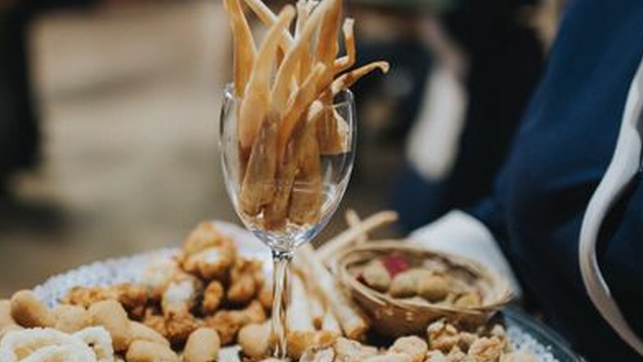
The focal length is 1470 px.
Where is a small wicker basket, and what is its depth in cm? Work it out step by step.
Position in the image: (420, 310)
Opposite edges: (339, 280), (508, 301)
Span in the image = sqrt((508 - 339)**2 + (301 - 280)**2) = 170 px
Physical span ~ 12.5 cm
Distance from the camera = focal length * physical span / span in the image = 1470 * 12.5 / 170 = 108.1 cm
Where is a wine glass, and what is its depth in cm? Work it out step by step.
Position in the image: (290, 190)
Opposite edges: (273, 351), (316, 107)
Span in the image = sqrt((316 - 273)**2 + (351 - 107)**2) = 248 px
Physical span ~ 16.2 cm
Distance from the camera = focal length * physical span / span in the image = 1470 * 16.2 / 248 = 96.0 cm
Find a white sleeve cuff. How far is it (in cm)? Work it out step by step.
Position in the image: (467, 244)
Opposite edges: (431, 222), (520, 285)
Span in the image = sqrt((520 - 431)**2 + (285 - 222)**2) = 109 px
Physical span ~ 8.8 cm
Distance from the camera = focal length * physical span / span in the image = 1470 * 8.8 / 109 = 118.7 cm
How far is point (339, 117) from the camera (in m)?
0.96
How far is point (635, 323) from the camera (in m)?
1.03
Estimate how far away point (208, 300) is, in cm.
109.4
